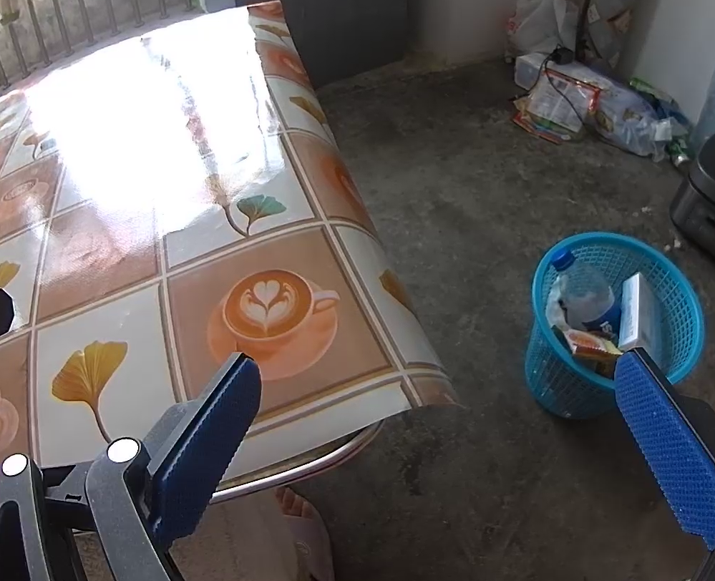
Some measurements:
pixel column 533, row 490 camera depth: 559 mm
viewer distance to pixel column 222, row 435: 93 mm
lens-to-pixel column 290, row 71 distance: 377 mm
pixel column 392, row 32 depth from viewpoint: 1216 mm
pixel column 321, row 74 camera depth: 1195 mm
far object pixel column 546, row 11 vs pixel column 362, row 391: pixel column 546, row 11
